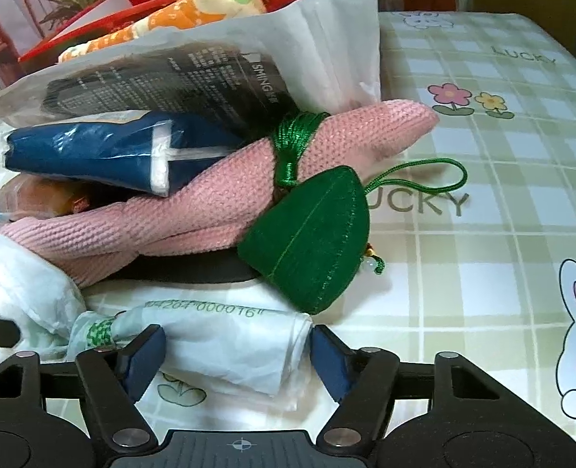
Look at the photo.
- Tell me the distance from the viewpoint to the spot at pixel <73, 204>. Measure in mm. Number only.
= 220
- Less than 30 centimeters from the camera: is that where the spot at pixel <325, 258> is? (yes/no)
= Yes.
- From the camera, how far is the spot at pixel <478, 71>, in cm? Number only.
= 31.4
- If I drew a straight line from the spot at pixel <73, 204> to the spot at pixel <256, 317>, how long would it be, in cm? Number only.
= 17.1
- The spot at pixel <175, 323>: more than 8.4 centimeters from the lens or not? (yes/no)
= Yes.
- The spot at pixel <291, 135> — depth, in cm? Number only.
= 19.2
